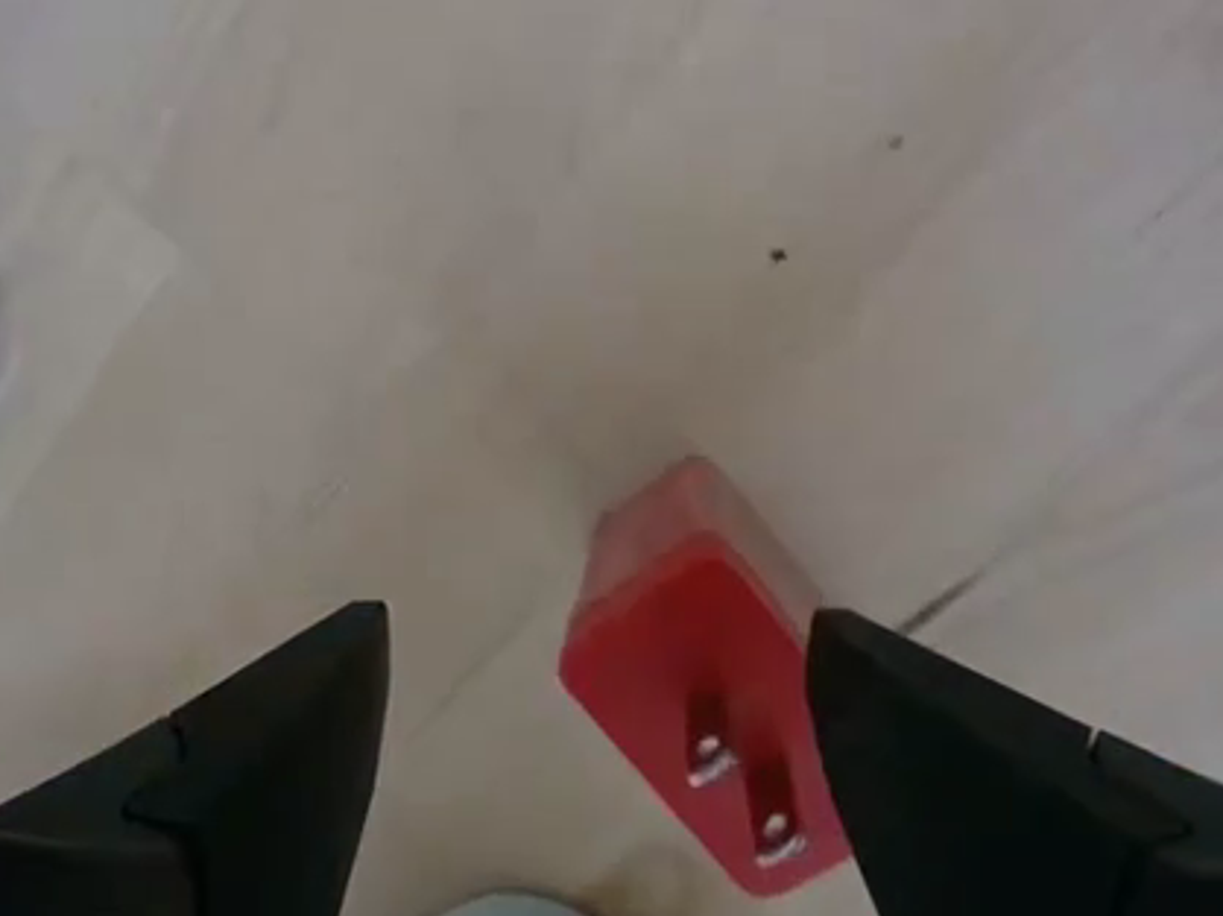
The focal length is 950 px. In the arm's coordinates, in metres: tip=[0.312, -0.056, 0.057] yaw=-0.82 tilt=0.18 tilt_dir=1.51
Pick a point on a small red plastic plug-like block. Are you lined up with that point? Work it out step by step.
Small red plastic plug-like block: at (689, 627)
Spot straight below the gripper: (600, 581)
Gap right in the picture ≈ 0.012 m
Gap up in the picture ≈ -0.005 m
Picture right, in the arm's axes = (cos(yaw), sin(yaw)) = (cos(-0.82), sin(-0.82)) = (0.682, -0.731)
Picture up, in the arm's axes = (-sin(yaw), cos(yaw)) = (0.731, 0.682)
Move = gap right × picture right + gap up × picture up = 0.012 × (0.682, -0.731) + (-0.005) × (0.731, 0.682) = (0.005, -0.012) m
New position = tip + move = (0.312, -0.056) + (0.005, -0.012) = (0.317, -0.068) m
Length of the move = √(0.005² + (-0.012)²) = 0.013 m
Lined up (within 0.02 m)? 0.013 < 0.02, so yes
